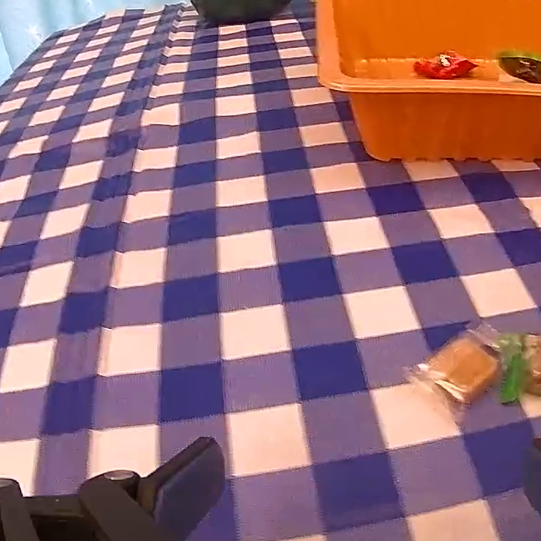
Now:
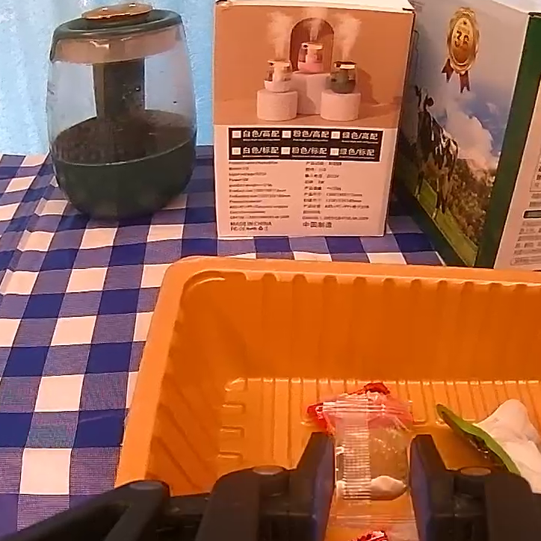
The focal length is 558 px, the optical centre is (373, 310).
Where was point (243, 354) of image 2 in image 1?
[366, 43]
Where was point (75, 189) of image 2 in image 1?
[207, 1]
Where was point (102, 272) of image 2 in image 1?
[243, 40]
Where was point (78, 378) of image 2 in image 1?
[245, 75]
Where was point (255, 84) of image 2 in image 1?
out of view
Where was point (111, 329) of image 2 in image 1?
[262, 57]
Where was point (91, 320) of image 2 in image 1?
[245, 56]
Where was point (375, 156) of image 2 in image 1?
out of view
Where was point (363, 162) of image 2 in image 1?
out of view
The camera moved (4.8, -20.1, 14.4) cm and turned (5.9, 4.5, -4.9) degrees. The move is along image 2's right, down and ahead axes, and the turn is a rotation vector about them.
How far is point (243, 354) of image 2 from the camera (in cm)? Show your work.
Same point in image 1: (366, 43)
Lens distortion: too large to triangulate
Depth ≈ 29.9 cm
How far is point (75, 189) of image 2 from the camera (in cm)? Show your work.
Same point in image 1: (207, 1)
Lens distortion: too large to triangulate
Depth ≈ 39.1 cm
